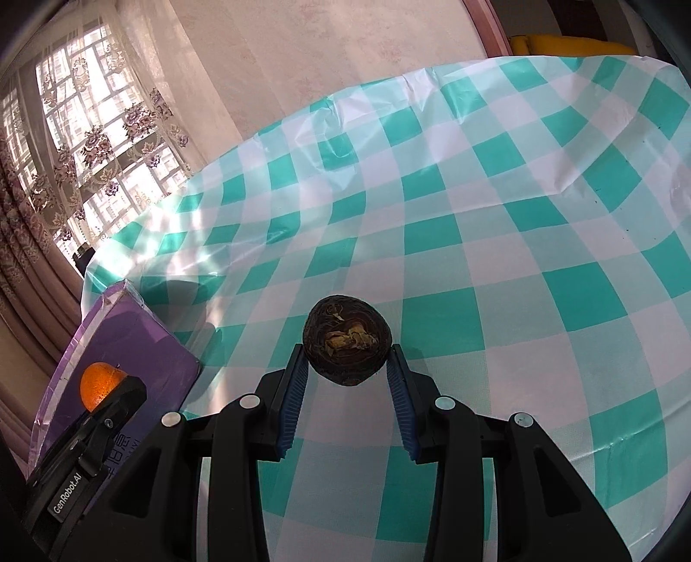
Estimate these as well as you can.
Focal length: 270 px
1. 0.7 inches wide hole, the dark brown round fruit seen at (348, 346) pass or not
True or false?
false
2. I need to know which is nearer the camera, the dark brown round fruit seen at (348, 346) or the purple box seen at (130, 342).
From the camera's viewpoint, the closer of the dark brown round fruit seen at (348, 346) and the purple box seen at (130, 342) is the dark brown round fruit.
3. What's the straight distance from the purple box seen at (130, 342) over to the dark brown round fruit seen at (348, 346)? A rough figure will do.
The purple box seen at (130, 342) and the dark brown round fruit seen at (348, 346) sit about 8 inches from each other.
